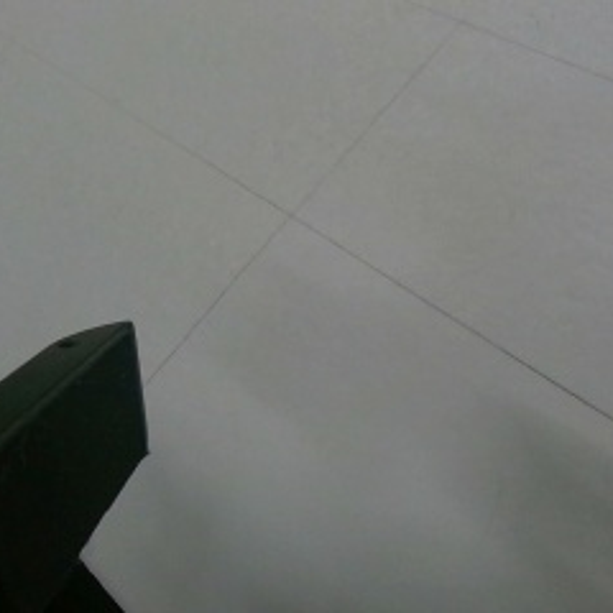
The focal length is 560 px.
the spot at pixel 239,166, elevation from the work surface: 0.0 cm
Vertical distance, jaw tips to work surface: 3.7 cm
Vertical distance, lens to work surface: 14.3 cm
